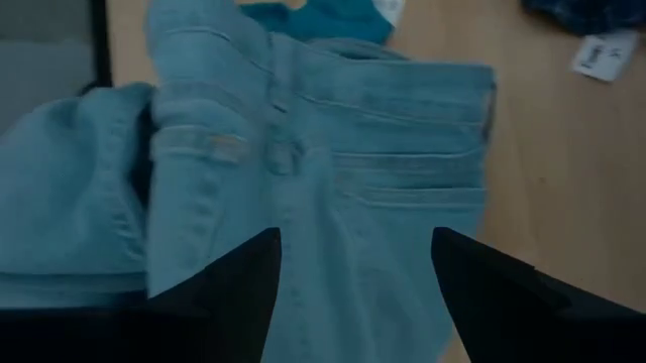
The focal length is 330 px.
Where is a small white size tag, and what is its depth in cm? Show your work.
Location: (604, 54)
Edge pixels: (593, 76), (615, 31)
Apparent size = sqrt((615 - 593)^2 + (76 - 31)^2) = 50 px
Physical size ≈ 4.2 cm
Depth = focal length * physical size / apparent size = 330 * 4.2 / 50 = 27.7 cm
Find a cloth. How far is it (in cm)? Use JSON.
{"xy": [590, 16], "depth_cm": 28.7}
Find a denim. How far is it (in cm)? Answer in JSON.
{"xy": [348, 134], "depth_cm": 23.7}
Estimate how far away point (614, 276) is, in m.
0.279
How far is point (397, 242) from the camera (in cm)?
22.5
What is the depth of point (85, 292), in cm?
19.9
